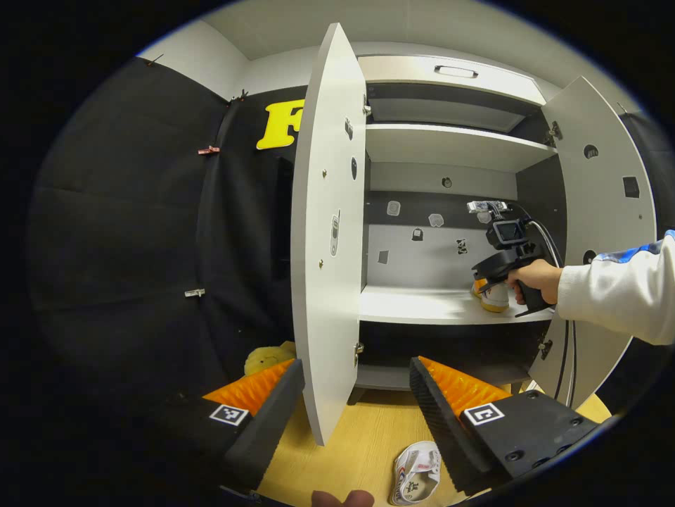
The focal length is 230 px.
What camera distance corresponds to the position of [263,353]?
0.627m

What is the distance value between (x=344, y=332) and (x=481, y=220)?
575mm

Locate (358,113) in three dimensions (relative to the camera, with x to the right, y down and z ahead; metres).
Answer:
(0.032, -0.302, 0.348)

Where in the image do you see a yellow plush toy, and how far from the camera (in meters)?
[266,358], 0.599 meters

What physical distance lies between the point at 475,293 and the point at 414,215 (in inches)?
12.68

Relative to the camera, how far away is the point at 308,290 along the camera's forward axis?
215 mm

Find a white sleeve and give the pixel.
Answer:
(624,289)

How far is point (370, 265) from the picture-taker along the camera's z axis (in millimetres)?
705

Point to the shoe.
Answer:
(492, 298)

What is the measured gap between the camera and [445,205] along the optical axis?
2.048ft

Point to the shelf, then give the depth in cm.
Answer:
(420, 306), 47.1 cm

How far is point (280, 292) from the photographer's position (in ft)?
3.015

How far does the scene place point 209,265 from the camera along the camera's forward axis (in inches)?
34.96

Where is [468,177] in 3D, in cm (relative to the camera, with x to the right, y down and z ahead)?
(41.1, -27.8, 59.1)

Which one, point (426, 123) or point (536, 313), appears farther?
point (426, 123)

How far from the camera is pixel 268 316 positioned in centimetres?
94.6

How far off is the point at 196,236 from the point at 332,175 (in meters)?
0.872

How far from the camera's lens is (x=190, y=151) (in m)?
0.755

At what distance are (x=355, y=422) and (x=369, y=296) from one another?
1.274 ft

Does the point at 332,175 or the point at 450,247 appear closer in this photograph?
the point at 332,175
